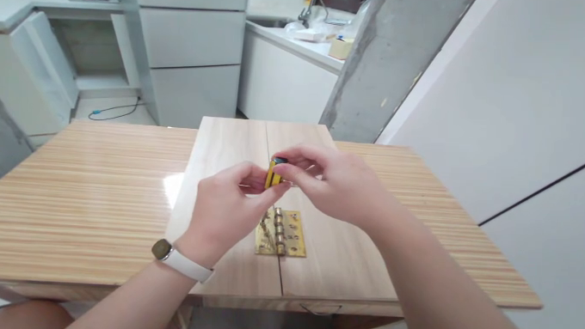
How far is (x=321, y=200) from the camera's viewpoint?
27.0cm

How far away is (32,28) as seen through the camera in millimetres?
1249

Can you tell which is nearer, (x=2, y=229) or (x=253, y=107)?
(x=2, y=229)

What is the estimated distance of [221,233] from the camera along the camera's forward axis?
0.256 metres

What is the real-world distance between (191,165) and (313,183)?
32.4 cm

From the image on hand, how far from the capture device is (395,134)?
82.2cm

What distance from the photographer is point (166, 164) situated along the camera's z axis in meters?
0.498

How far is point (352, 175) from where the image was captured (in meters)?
0.258

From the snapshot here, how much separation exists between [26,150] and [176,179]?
44.7cm

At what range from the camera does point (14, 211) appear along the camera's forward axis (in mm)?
357

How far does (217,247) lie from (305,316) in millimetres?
967

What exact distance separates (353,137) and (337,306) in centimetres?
66.6

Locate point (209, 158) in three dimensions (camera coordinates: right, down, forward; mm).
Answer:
(-176, -17, 549)

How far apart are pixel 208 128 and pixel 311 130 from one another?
26.5cm

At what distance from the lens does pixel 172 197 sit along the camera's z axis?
1.448 ft

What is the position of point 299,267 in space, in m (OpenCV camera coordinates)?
(0.009, 0.190, 0.377)

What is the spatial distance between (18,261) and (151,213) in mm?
187

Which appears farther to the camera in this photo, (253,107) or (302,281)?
(253,107)

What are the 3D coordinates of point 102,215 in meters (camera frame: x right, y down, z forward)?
(-0.303, 0.108, 0.386)

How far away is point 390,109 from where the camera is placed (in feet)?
2.608
